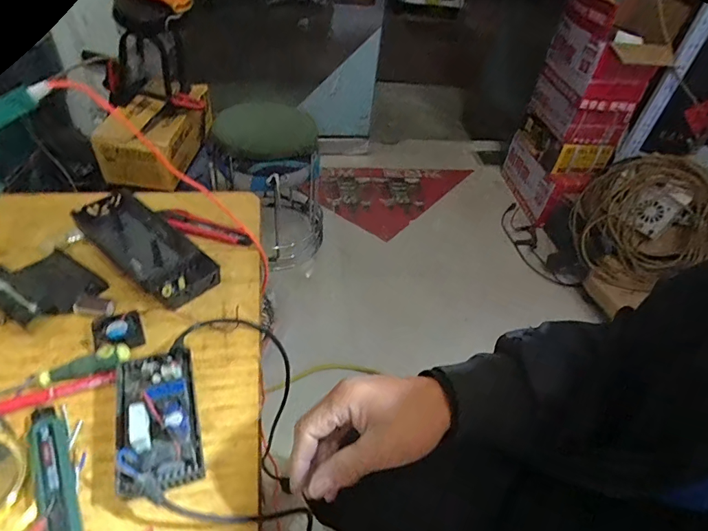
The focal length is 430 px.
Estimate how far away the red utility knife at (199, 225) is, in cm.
62.8
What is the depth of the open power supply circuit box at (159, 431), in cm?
40.6
